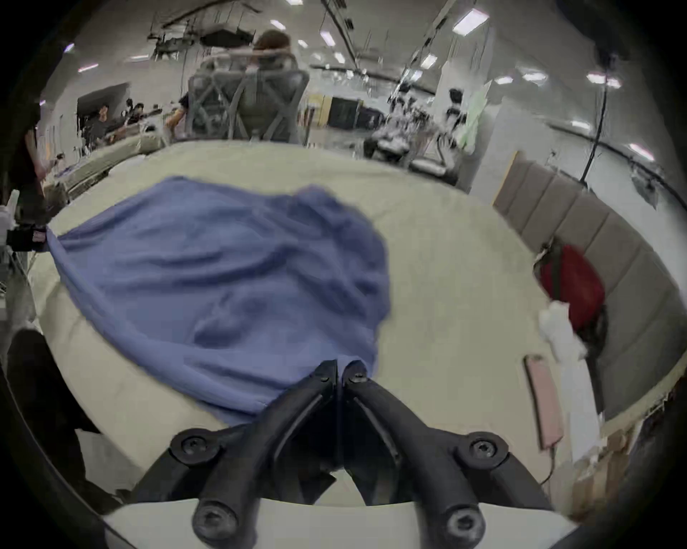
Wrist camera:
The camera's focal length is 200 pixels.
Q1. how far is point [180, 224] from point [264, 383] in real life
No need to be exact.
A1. 29 centimeters

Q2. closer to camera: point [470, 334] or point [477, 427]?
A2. Point [477, 427]

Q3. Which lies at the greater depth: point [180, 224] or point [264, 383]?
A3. Point [180, 224]

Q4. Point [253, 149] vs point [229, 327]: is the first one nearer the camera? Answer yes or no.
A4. No

